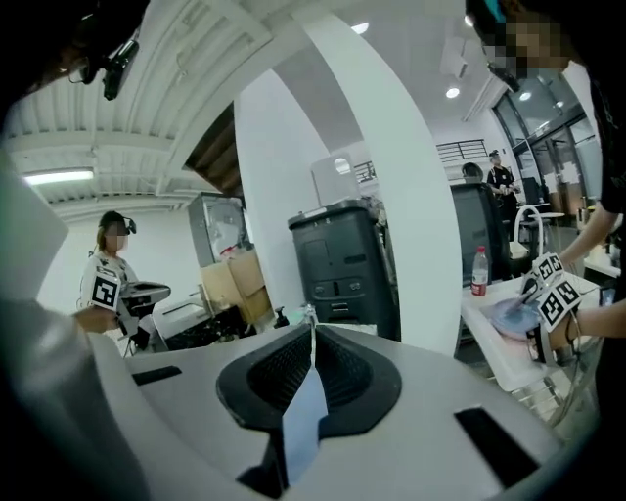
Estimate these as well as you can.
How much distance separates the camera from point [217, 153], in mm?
1591
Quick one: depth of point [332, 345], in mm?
83
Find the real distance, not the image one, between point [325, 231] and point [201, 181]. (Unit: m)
2.694
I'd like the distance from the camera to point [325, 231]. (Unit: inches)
33.3
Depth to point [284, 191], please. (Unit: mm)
1265
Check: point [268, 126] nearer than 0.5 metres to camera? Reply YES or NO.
NO
